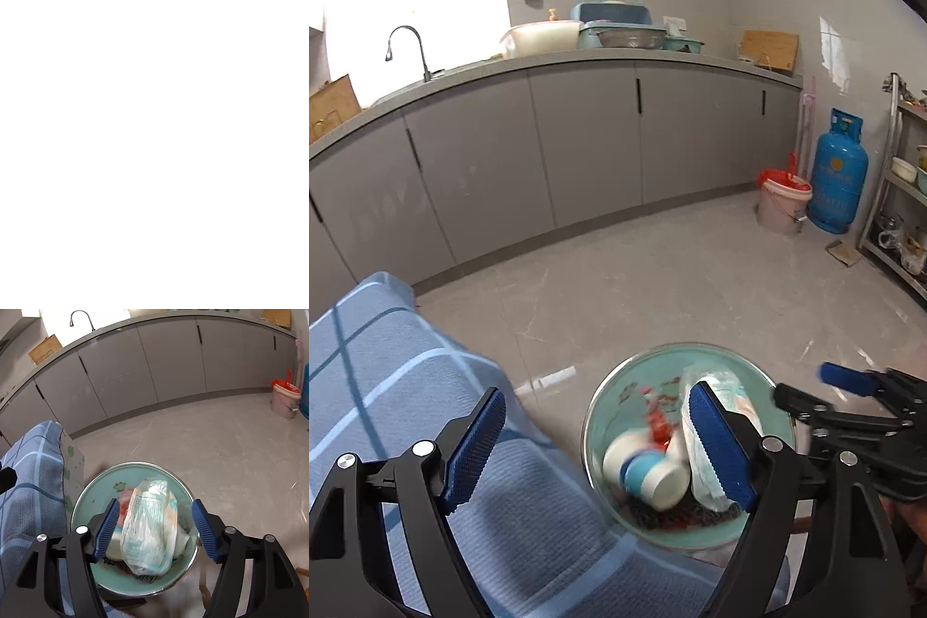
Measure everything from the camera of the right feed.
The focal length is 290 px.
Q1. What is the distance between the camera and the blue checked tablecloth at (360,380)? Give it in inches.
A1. It's 7.3 inches away.

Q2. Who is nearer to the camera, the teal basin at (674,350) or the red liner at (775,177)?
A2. That's the teal basin.

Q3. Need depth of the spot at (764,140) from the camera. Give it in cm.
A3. About 132.8 centimeters.

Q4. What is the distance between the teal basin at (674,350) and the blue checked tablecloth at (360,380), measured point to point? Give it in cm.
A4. Looks like 32.2 centimeters.

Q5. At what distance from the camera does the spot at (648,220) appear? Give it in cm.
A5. 131.9 centimeters from the camera.

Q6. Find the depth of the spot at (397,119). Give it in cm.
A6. That's 57.1 centimeters.

